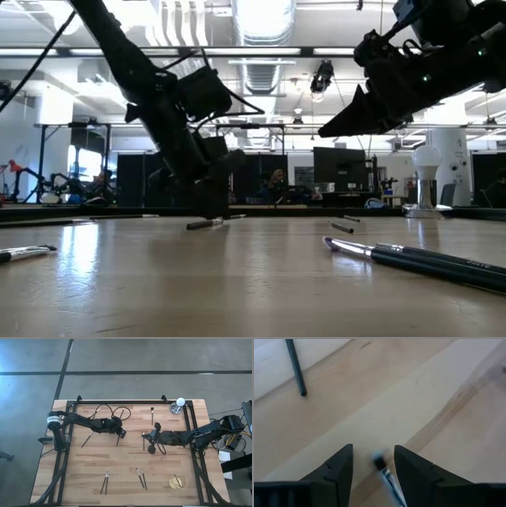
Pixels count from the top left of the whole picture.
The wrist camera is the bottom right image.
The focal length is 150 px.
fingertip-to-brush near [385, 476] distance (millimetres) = 21
